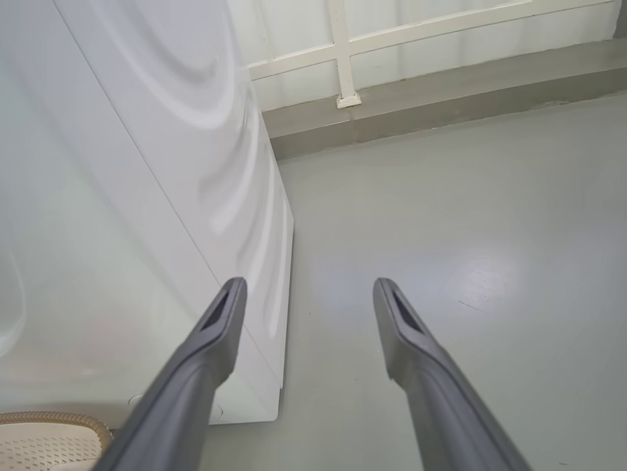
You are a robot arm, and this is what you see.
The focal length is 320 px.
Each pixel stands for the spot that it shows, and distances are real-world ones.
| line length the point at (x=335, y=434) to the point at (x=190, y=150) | 15.0 in |
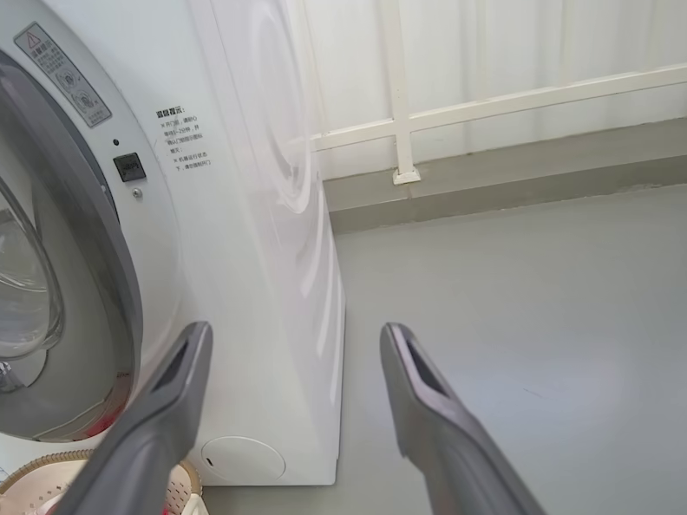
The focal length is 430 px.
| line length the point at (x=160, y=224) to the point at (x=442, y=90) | 44.0 in |
